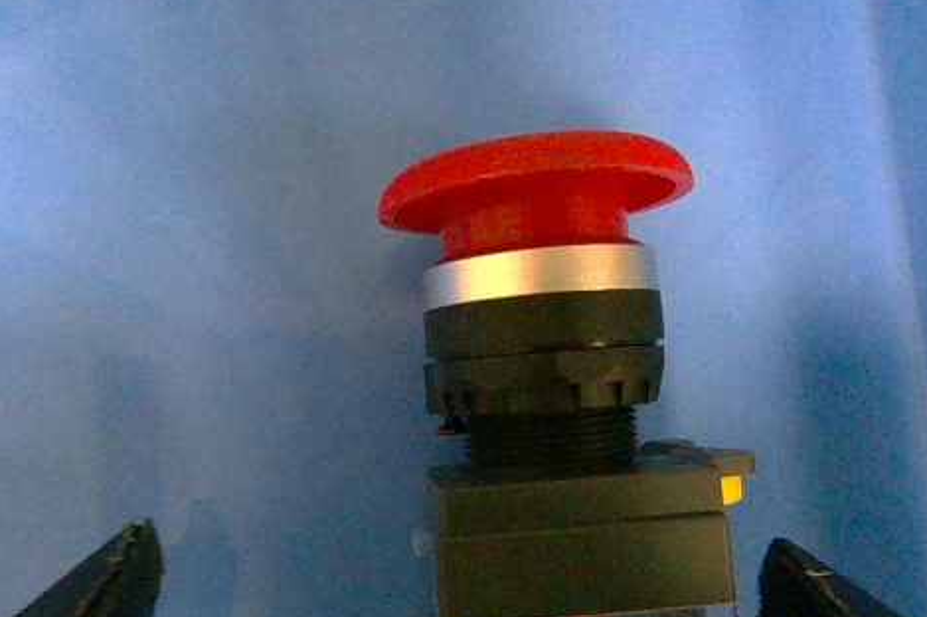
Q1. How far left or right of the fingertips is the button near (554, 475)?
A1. right: 1.0 centimetres

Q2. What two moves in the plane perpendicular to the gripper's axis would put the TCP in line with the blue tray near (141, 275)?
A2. left: 4.4 centimetres / up: 2.1 centimetres

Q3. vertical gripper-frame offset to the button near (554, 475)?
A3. up: 1.7 centimetres

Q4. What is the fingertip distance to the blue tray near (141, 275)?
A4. 5.9 centimetres

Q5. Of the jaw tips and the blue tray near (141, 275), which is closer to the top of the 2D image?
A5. the blue tray near (141, 275)

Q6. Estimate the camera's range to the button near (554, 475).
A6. 8.4 centimetres

